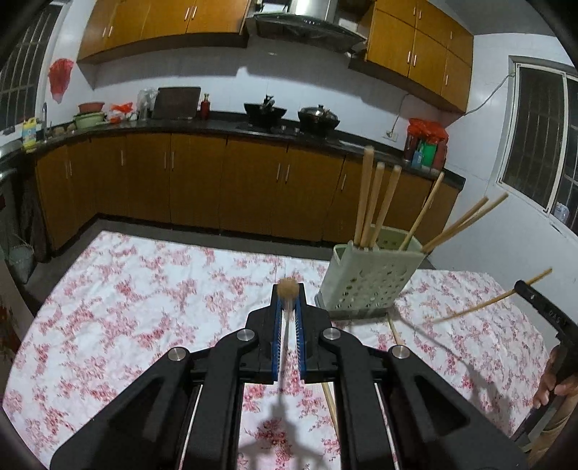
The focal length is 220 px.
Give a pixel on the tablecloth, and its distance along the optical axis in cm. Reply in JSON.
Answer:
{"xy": [126, 307], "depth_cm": 25.4}

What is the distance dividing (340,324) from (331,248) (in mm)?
1442

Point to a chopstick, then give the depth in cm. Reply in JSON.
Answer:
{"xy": [288, 289], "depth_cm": 11.8}

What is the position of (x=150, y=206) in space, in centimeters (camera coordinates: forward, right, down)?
(141.1, -101.6, -20.7)

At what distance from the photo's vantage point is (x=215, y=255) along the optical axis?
41.3cm

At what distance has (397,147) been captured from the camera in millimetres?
1882

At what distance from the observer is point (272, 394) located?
211 mm

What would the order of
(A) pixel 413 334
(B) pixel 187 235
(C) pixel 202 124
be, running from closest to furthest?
1. (A) pixel 413 334
2. (C) pixel 202 124
3. (B) pixel 187 235

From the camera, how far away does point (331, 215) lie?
5.194ft

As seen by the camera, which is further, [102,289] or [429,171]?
[429,171]

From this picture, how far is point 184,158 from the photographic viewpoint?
1269 mm

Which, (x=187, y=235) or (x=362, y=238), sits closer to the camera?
(x=362, y=238)

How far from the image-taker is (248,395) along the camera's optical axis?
0.669 feet

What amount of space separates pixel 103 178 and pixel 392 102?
2562mm

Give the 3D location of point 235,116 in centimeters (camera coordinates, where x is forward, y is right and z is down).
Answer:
(163.8, -44.2, -98.7)

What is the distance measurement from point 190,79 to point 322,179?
4.719 ft

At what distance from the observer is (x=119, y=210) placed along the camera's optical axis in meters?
1.394

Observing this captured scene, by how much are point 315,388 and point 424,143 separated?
7.138 feet

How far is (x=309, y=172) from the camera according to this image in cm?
140.3

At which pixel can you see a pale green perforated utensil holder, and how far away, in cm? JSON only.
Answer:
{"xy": [369, 278], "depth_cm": 29.1}
